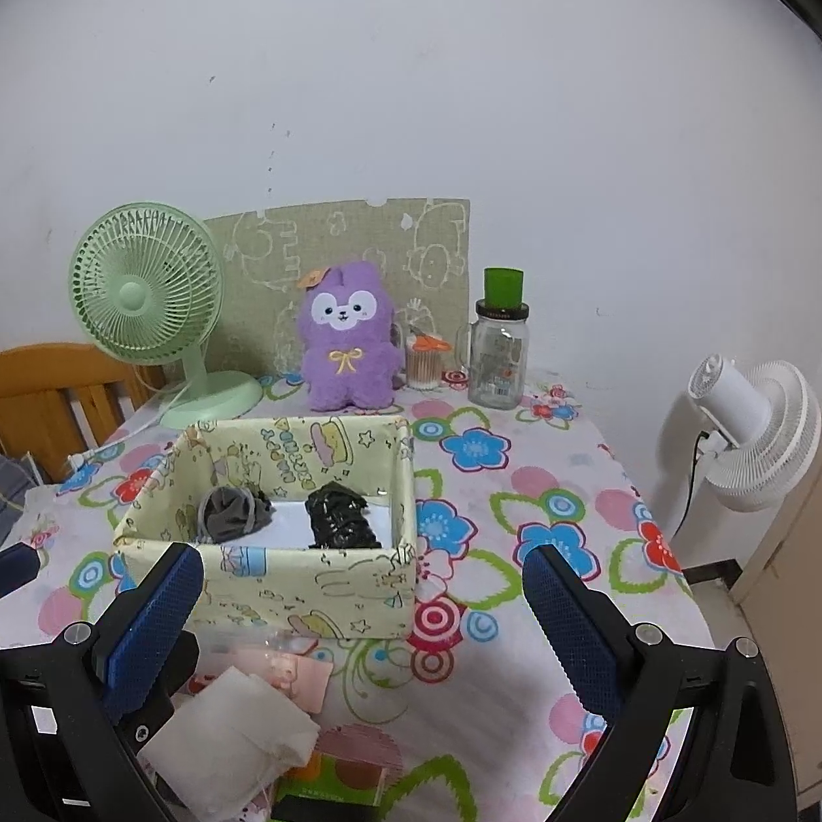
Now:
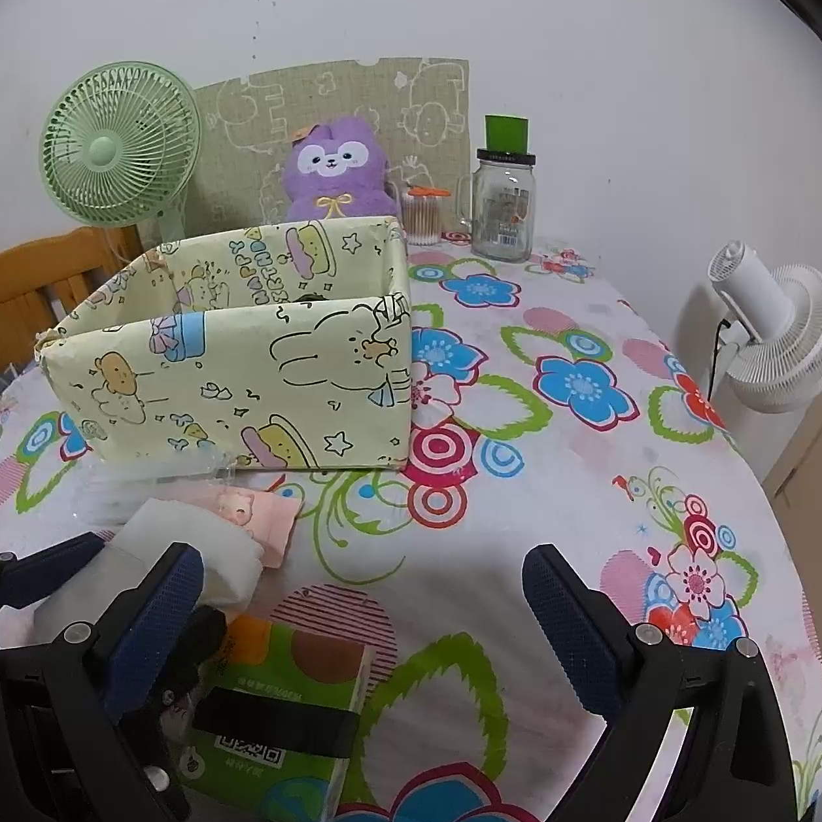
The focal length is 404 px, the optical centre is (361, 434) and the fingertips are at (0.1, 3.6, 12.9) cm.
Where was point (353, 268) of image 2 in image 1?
[367, 458]
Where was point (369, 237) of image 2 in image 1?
[381, 434]
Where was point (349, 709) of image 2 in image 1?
[373, 804]
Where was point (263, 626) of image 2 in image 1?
[315, 757]
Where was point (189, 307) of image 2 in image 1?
[228, 488]
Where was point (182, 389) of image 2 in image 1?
[244, 591]
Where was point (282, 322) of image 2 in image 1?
[325, 564]
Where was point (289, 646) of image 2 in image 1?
[333, 769]
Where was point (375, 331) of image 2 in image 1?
[391, 570]
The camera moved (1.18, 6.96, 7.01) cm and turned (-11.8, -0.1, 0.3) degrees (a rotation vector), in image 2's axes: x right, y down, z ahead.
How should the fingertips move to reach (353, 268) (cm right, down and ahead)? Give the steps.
In image 1: (367, 458)
Lens distortion: too large to triangulate
Depth by eye ≈ 27.5 cm
Right of the camera ≈ -0.6 cm
Down from the camera ≈ -12.0 cm
Offset = (right, down, depth) − fingertips = (-0.6, -12.0, 27.5) − (0.1, 3.6, 12.9) = (-0.7, -15.6, 14.6) cm
Between the fingers? no
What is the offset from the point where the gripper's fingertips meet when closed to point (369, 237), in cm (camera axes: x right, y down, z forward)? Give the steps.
In image 1: (381, 434)
Lens distortion: too large to triangulate
Depth by eye ≈ 26.0 cm
Right of the camera ≈ 0.5 cm
Down from the camera ≈ -13.9 cm
Offset = (right, down, depth) − fingertips = (0.5, -13.9, 26.0) − (0.1, 3.6, 12.9) = (0.4, -17.5, 13.1) cm
Between the fingers? no
